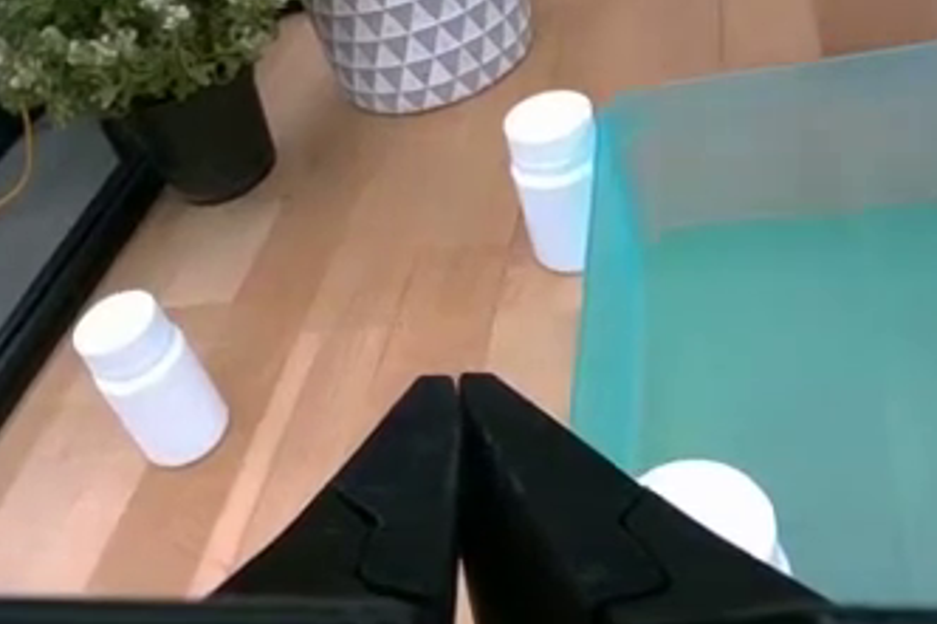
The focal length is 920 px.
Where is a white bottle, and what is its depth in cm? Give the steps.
Pixel: (153, 382)
Edge pixels: (102, 300), (199, 455)
Apparent span = √((199 - 102)² + (455 - 300)²) = 183 px
Physical span ≈ 7.8 cm
Distance = focal length · physical span / apparent span = 920 · 7.8 / 183 = 39.2 cm
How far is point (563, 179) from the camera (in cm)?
37.6
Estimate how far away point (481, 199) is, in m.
0.470
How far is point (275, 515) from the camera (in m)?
0.356
